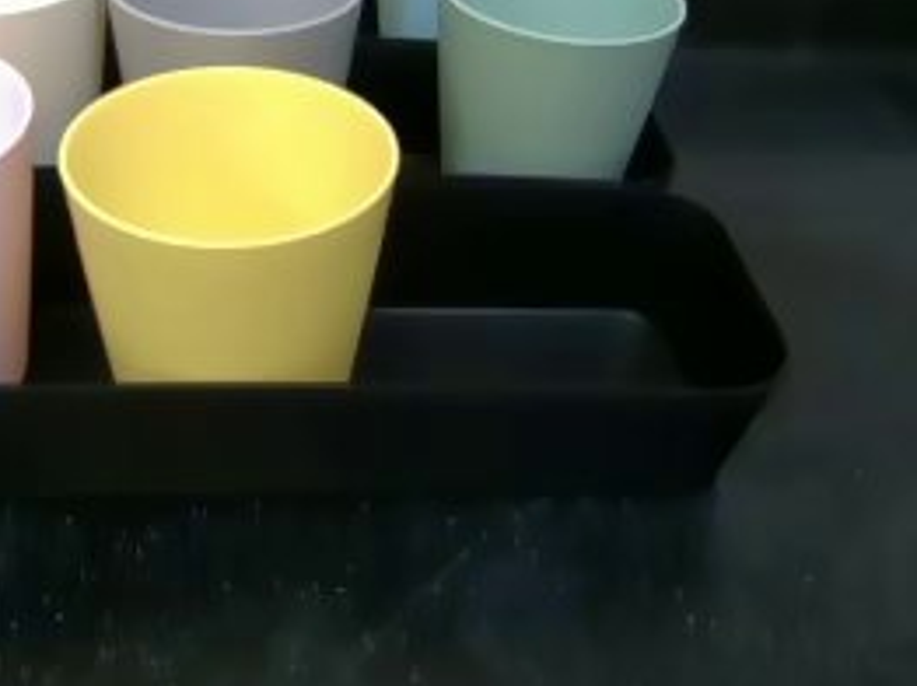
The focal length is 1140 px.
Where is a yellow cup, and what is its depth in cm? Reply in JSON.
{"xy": [225, 162], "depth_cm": 30.7}
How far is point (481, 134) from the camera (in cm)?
37.2
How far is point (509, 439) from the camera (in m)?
0.28
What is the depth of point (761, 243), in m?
0.42
